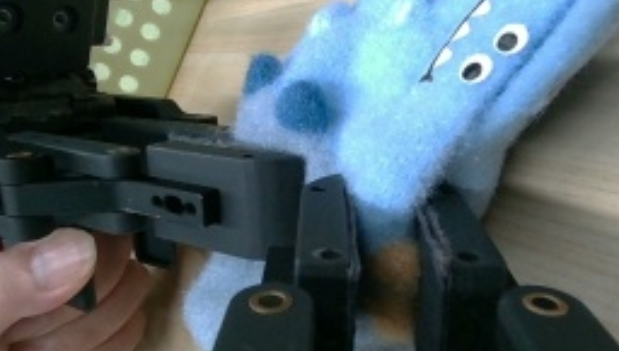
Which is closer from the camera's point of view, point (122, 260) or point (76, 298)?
point (76, 298)

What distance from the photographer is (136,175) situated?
0.133 m

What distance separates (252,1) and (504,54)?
7.36 inches

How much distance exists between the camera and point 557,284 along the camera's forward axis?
0.097 m

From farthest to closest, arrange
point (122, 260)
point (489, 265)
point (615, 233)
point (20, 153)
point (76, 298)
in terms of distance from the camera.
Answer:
point (122, 260)
point (76, 298)
point (20, 153)
point (615, 233)
point (489, 265)

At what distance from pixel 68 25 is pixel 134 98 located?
0.034 meters

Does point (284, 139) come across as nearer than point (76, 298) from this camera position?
Yes

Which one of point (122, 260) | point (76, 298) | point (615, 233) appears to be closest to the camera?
point (615, 233)

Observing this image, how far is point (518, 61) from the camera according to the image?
0.269 ft

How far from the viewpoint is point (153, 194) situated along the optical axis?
0.127m

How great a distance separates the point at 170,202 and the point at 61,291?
47mm

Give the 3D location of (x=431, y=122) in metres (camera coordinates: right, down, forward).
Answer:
(0.020, -0.009, 0.087)

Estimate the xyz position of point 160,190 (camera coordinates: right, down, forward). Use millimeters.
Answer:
(-35, 3, 126)

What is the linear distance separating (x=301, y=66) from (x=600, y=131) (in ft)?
0.202

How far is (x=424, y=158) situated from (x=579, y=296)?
39 mm

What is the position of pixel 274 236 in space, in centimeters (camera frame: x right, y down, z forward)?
(-0.7, 1.1, 9.9)

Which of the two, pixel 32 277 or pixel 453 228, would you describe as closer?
pixel 453 228

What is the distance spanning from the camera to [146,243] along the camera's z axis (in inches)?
7.28

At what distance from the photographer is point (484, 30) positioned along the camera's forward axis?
0.279 ft

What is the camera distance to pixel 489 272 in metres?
0.069

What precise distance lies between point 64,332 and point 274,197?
0.404 feet

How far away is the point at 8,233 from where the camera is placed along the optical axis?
0.137m

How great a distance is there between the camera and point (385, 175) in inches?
3.53
